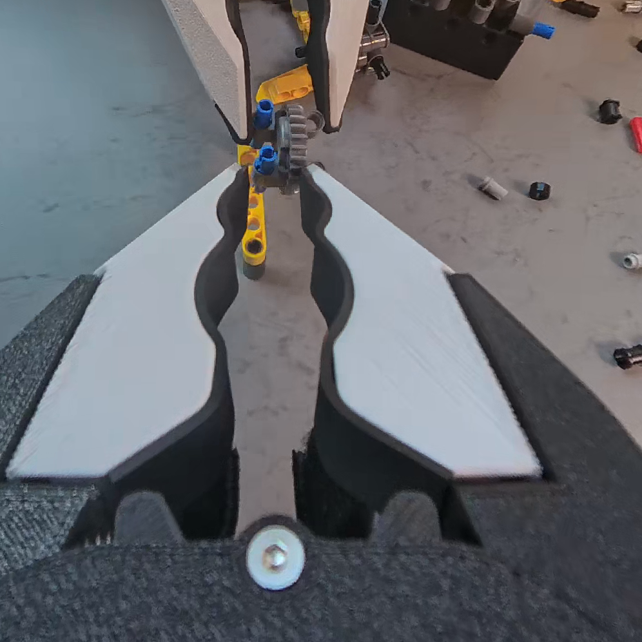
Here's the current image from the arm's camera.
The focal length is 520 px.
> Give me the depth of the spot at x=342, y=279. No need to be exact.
approximately 4 in
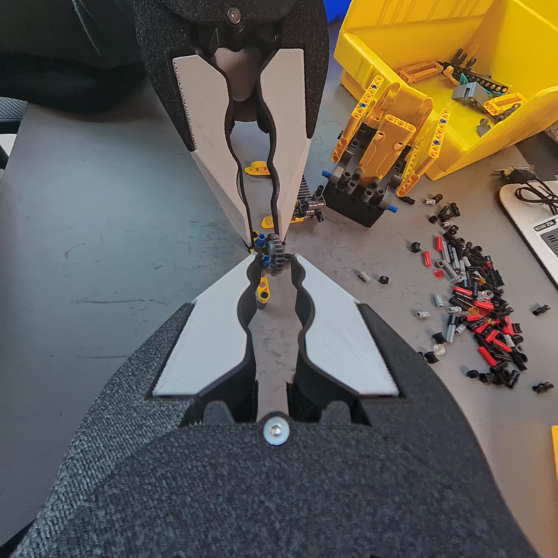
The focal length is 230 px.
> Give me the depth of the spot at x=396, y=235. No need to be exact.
approximately 9 in
